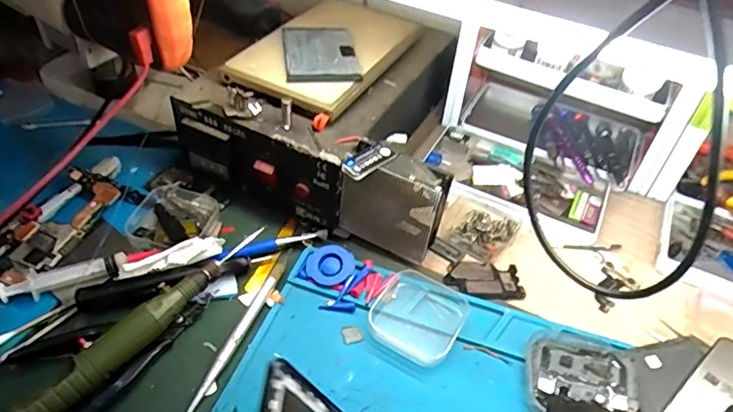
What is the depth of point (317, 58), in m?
0.47
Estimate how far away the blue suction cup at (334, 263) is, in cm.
42.3
